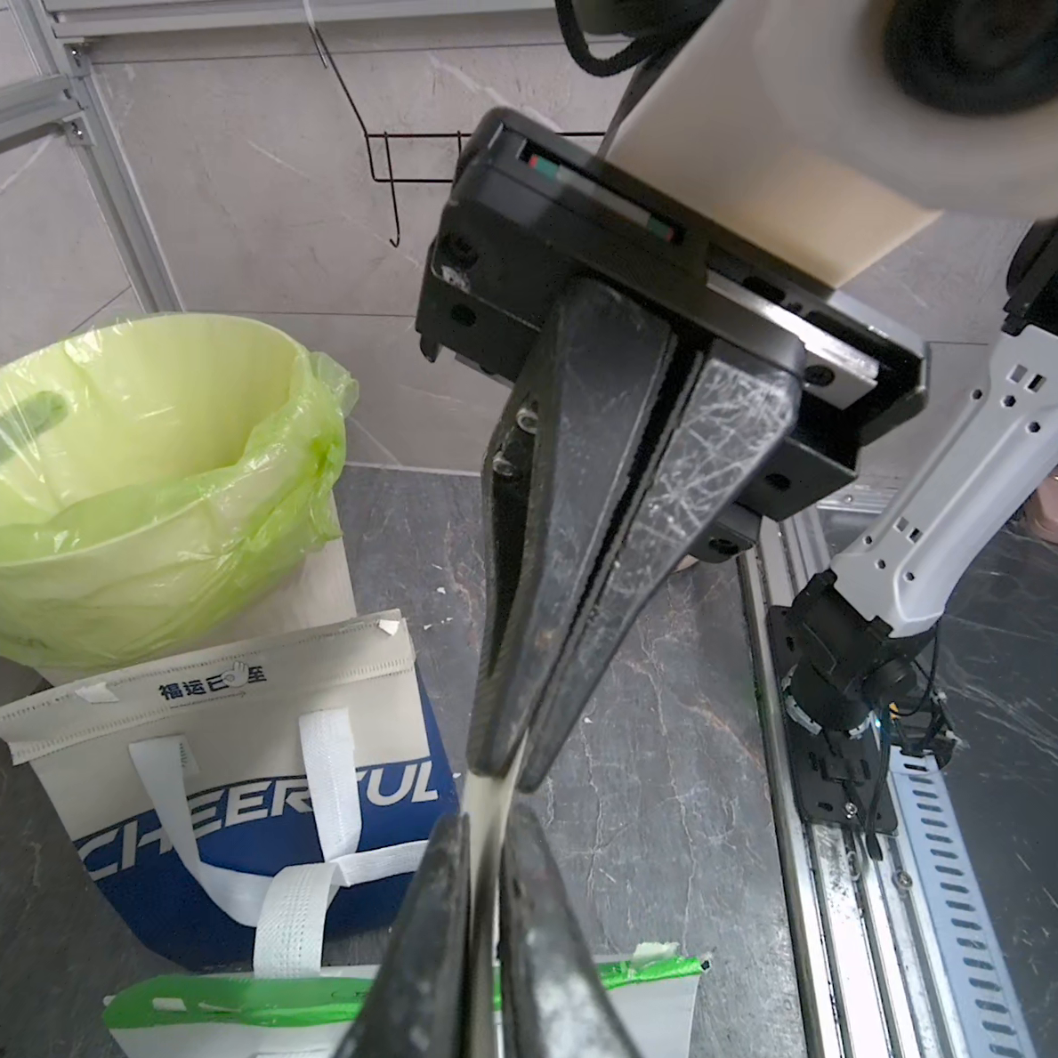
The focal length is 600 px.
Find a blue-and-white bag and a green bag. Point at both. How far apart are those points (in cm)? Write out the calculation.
Blue-and-white bag: at (268, 743), depth ≈ 32.3 cm
Green bag: at (132, 502), depth ≈ 31.7 cm
Offset across the image ≈ 14.1 cm
Depth offset = 32.3 - 31.7 = 0.6 cm
Distance = sqrt(offset across the image^2 + depth offset^2) = sqrt(14.1^2 + 0.6^2) = 14.1 cm
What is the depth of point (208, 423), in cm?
52.6
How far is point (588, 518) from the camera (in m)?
0.104
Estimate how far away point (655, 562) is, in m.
0.104
